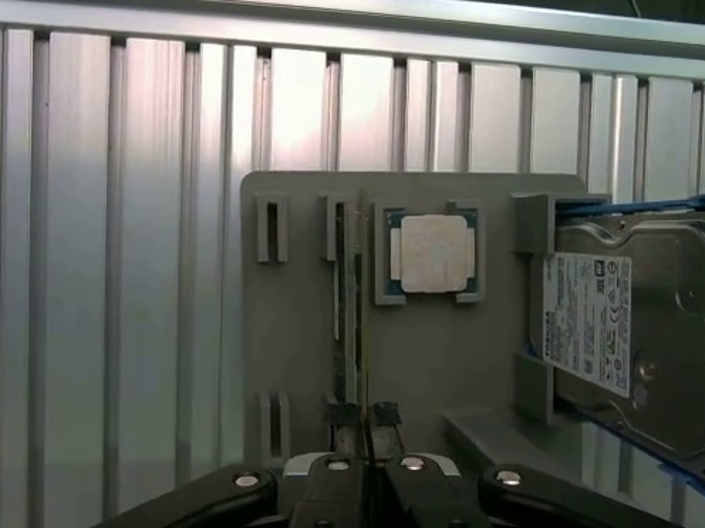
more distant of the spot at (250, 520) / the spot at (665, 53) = spot at (665, 53)
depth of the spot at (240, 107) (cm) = 31.5
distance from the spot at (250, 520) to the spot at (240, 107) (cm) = 25.9
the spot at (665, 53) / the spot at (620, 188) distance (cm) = 9.5
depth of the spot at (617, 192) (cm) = 35.6
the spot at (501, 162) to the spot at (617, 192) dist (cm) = 8.1
